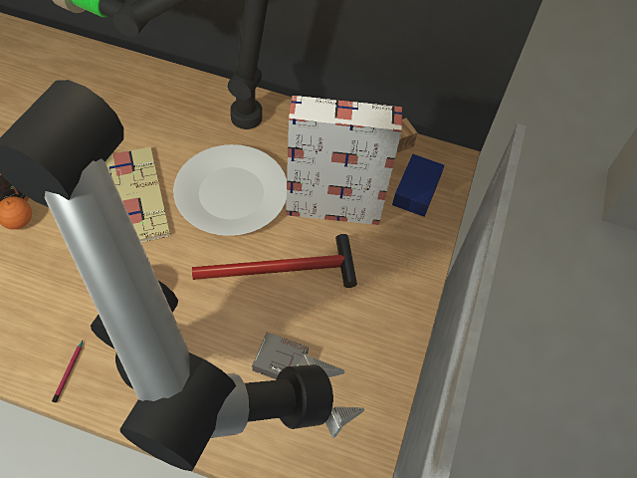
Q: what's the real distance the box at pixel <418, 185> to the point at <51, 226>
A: 0.76 metres
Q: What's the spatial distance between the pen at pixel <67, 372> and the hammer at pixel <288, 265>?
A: 0.44 metres
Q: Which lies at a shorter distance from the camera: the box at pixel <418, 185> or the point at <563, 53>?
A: The box at pixel <418, 185>
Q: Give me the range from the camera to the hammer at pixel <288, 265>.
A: 1.28 metres
